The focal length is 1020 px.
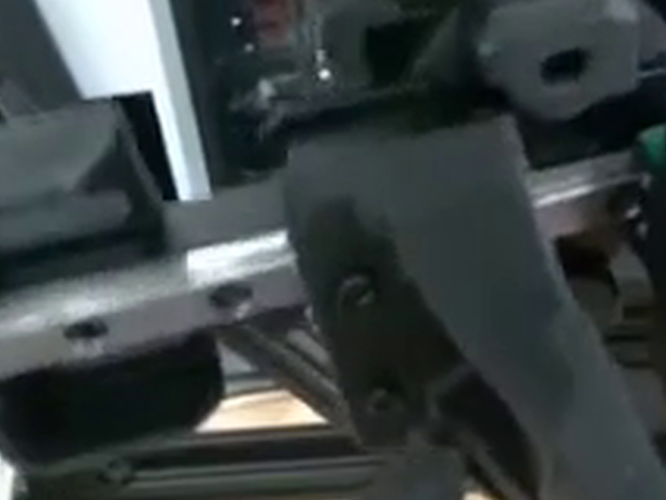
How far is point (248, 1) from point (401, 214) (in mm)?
3748

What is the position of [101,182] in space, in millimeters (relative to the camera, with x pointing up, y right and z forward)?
(9, -29, 146)

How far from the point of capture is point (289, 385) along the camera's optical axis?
0.631m

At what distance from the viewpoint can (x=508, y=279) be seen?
0.128 metres

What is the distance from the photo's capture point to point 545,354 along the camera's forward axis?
124 millimetres

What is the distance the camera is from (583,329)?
0.410 feet

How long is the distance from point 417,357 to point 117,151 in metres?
0.049

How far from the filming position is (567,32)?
0.479ft

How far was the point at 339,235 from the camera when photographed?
0.452 ft

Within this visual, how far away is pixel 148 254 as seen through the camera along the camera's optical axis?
0.536ft

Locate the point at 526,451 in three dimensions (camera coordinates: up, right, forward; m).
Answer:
(-0.026, 0.025, 0.130)

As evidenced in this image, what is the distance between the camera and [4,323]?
0.159m

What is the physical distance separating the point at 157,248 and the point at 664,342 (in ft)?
0.257

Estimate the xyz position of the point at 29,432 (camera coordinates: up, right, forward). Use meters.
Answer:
(-0.029, -0.046, 0.173)

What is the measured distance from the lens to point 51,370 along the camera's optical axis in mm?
178
